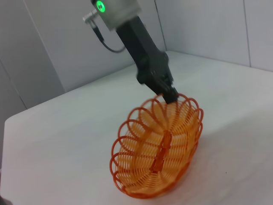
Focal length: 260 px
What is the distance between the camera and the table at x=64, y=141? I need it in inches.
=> about 23.2 in
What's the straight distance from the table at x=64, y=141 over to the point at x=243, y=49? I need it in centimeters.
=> about 48.7 cm
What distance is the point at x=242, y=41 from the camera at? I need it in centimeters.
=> about 64.5 cm
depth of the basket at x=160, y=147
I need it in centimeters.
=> about 42.0 cm
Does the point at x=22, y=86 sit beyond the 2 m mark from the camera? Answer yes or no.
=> no
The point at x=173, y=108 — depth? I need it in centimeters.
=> about 43.3 cm
